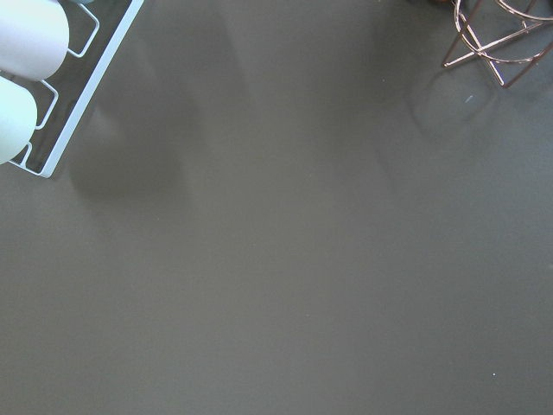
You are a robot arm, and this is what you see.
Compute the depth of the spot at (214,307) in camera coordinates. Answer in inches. 14.9 inches
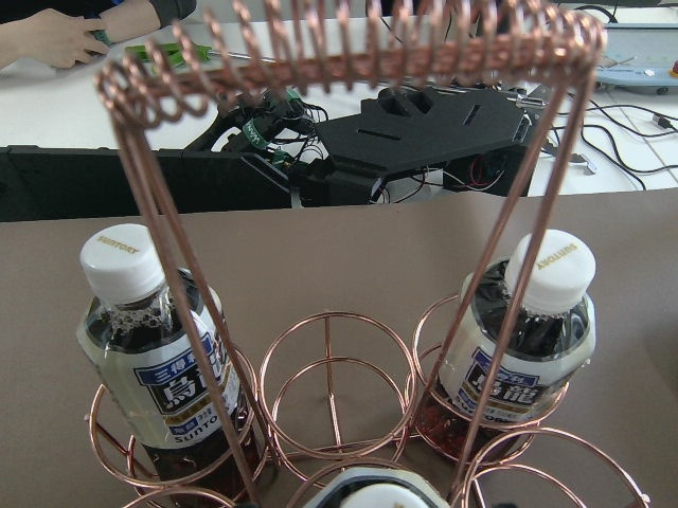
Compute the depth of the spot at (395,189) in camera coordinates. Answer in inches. 25.4 inches
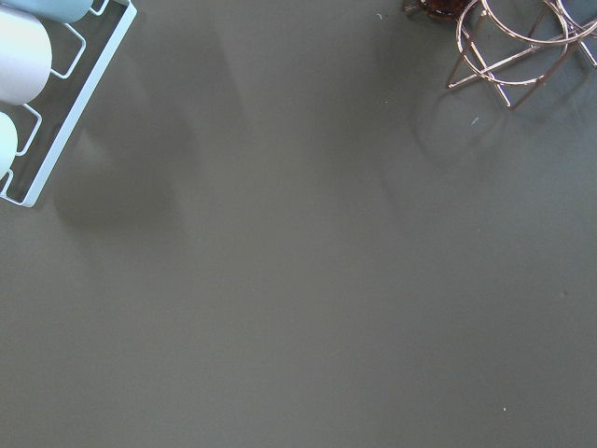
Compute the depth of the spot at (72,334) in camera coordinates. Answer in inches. 15.5 inches
